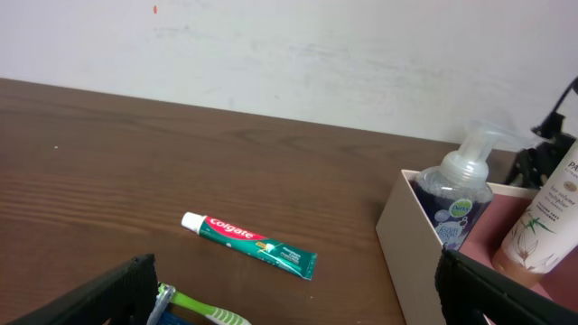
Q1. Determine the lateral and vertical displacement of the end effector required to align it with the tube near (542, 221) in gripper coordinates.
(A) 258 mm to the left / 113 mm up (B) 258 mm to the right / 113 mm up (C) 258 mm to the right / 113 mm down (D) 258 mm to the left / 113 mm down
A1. C

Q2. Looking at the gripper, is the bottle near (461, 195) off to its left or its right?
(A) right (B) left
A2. A

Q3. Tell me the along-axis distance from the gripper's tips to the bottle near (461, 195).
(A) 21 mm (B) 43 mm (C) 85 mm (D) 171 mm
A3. D

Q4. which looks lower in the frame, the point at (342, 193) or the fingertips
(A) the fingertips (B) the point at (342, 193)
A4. A

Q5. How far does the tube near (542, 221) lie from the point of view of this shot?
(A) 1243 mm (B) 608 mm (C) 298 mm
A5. C

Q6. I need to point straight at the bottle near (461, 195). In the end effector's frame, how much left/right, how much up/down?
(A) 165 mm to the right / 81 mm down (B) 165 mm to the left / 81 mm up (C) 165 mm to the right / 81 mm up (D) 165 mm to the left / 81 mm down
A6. A

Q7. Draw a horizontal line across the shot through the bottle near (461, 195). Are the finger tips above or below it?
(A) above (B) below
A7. B

